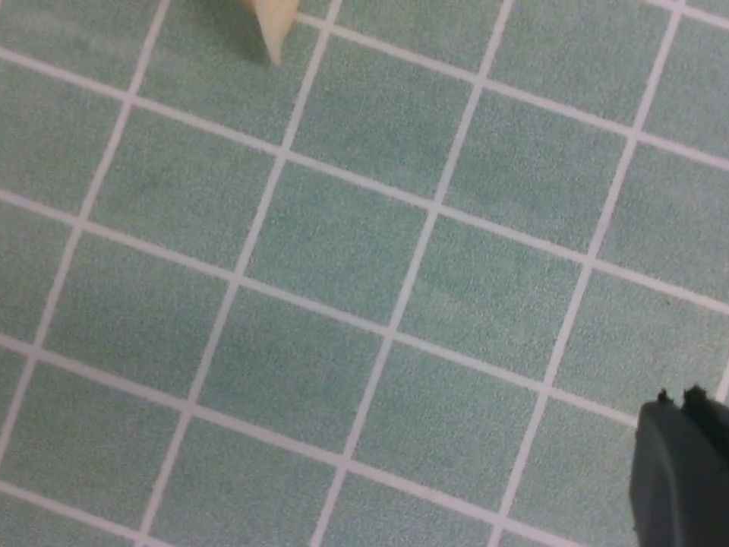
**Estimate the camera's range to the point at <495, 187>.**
Around 20.7 centimeters

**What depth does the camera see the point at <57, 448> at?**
Around 21.1 centimeters

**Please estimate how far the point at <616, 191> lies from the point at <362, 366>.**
Around 9.3 centimeters

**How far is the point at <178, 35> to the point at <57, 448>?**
Around 13.0 centimeters

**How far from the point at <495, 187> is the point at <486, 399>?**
Around 6.4 centimeters

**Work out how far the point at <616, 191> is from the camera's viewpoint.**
Around 20.5 centimeters

